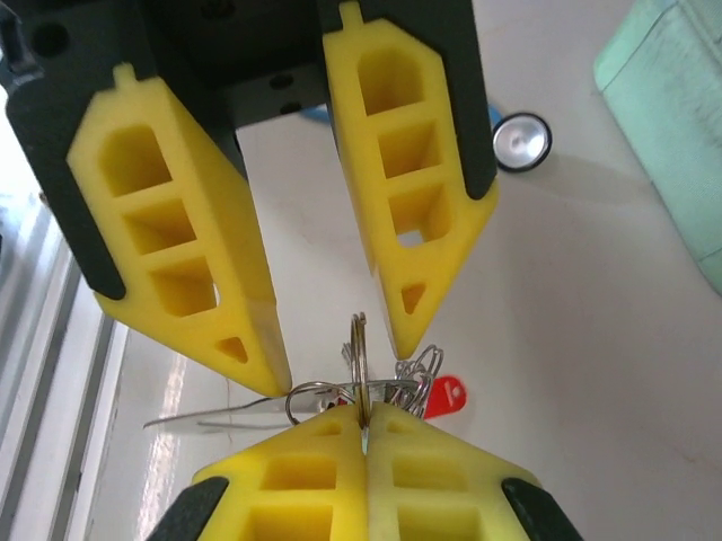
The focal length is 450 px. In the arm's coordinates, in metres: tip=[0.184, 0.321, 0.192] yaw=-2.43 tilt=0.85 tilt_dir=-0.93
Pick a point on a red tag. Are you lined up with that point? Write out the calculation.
Red tag: pixel (442, 397)
Going straight down, the gripper lands at: (339, 440)
Gap right in the image: about 0.063 m
Gap up in the image: about 0.025 m
Image right, in the arm's axes = (cos(yaw), sin(yaw)) = (cos(-2.43), sin(-2.43)) = (-0.757, -0.653)
Image up, in the arm's axes = (-sin(yaw), cos(yaw)) = (0.653, -0.757)
Move = gap right * image right + gap up * image up = 0.063 * (-0.757, -0.653) + 0.025 * (0.653, -0.757) = (-0.031, -0.060) m
Goal = tip + move = (0.184, 0.321) + (-0.031, -0.060) = (0.153, 0.261) m
Length of the move = sqrt((-0.031)^2 + (-0.060)^2) = 0.068 m
Lined up (within 0.02 m)? 0.068 >= 0.02, so no
